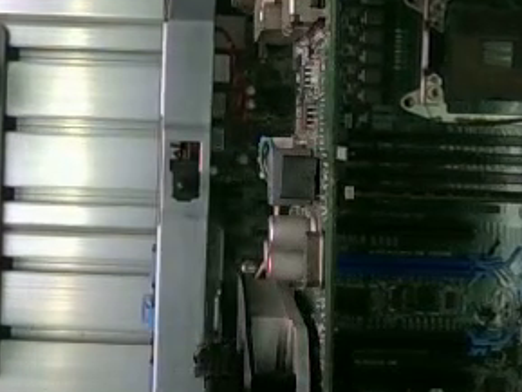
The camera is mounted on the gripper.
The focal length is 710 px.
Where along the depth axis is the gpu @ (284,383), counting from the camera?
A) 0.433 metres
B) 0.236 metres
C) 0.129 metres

C)

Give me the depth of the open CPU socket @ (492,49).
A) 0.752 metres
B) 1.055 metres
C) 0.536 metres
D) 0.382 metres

D)

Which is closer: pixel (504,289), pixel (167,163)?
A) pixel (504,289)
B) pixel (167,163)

B)

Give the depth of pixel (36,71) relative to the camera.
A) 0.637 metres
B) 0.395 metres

B)

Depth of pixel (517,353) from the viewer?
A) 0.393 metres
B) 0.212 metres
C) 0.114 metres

A)

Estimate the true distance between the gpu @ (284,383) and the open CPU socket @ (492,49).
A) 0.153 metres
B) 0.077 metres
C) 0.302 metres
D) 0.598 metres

C)

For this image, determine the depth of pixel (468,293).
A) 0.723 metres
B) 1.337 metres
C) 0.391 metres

C)

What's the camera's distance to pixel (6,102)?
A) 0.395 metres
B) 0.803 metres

A)

